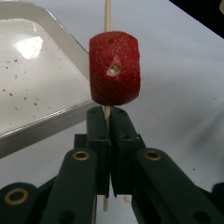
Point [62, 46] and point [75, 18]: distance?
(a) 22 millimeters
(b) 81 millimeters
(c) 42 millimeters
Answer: (b) 81 millimeters
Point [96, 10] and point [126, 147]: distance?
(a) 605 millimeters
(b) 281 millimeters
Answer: (b) 281 millimeters
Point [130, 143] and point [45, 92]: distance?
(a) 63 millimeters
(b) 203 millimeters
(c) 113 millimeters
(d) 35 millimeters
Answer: (c) 113 millimeters
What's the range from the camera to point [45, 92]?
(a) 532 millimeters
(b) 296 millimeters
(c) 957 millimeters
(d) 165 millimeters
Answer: (d) 165 millimeters
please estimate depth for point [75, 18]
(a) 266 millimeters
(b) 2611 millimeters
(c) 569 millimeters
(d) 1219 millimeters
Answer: (a) 266 millimeters
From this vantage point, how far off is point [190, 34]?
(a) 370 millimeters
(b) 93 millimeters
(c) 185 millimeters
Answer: (a) 370 millimeters
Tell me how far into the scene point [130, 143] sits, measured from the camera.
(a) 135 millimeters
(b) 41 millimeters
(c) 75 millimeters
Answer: (c) 75 millimeters
